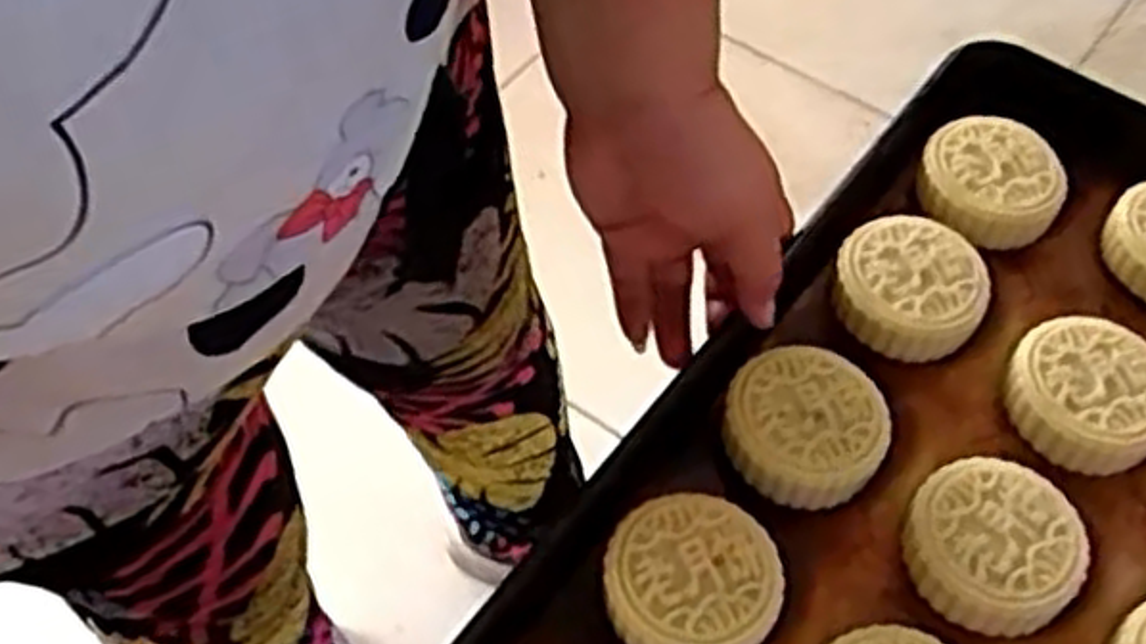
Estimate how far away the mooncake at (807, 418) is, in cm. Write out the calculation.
Edge pixels: (722, 428), (893, 428)
True span ≈ 7.5 cm
Apparent span = 893 − 722 = 171 px
Focal length ≈ 1250 px
Distance from the camera = focal length × true span ÷ apparent span = 1250 × 7.5 ÷ 171 = 54.8 cm
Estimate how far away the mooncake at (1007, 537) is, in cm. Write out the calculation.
Edge pixels: (901, 545), (1090, 545)
True span ≈ 7.8 cm
Apparent span = 1090 − 901 = 189 px
Distance from the camera = focal length × true span ÷ apparent span = 1250 × 7.8 ÷ 189 = 51.6 cm
